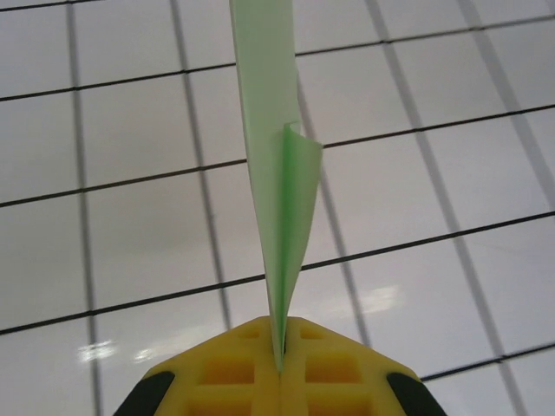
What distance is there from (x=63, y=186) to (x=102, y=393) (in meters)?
0.164

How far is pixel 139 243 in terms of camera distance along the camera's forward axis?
27.3cm

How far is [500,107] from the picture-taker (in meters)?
0.325

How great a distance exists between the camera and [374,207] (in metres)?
0.291

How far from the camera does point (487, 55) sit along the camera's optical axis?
34.1 centimetres

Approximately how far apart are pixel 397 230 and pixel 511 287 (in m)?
0.102

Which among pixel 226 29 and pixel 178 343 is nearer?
pixel 178 343

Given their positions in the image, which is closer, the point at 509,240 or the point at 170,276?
the point at 170,276

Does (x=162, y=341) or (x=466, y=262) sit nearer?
(x=162, y=341)

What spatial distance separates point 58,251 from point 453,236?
0.324 meters

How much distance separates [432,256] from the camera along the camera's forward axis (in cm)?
28.2

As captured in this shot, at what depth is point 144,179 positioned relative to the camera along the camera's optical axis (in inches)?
11.38

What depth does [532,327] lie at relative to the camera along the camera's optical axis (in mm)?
270

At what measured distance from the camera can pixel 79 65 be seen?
1.035ft

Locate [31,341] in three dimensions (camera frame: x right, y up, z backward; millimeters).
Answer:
(-180, -97, -250)

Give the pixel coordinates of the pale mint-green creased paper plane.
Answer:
(269, 130)

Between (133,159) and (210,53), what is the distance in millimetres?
126

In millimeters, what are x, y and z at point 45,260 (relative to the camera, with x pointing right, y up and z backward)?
(-180, -40, -266)
